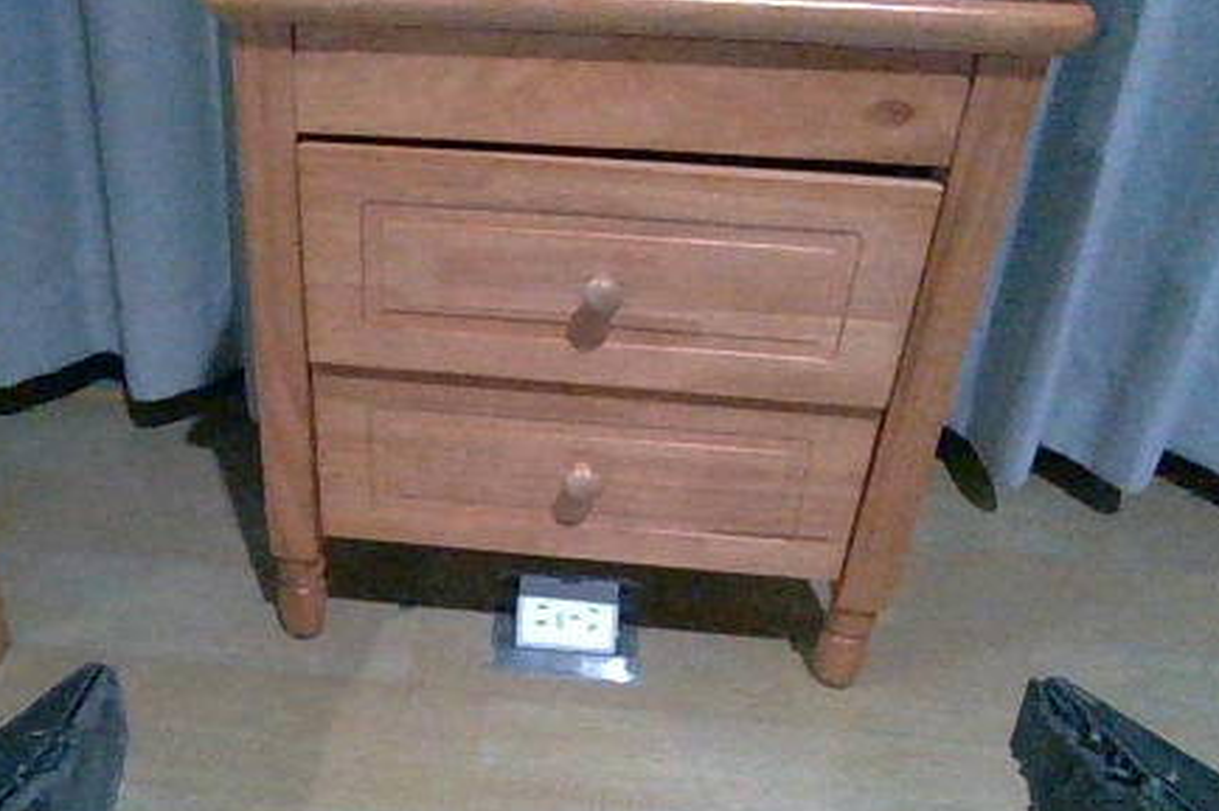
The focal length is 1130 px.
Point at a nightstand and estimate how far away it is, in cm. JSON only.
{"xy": [624, 225], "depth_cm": 65.7}
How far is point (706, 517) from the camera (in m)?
0.759
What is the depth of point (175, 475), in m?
1.110
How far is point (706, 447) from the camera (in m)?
0.731
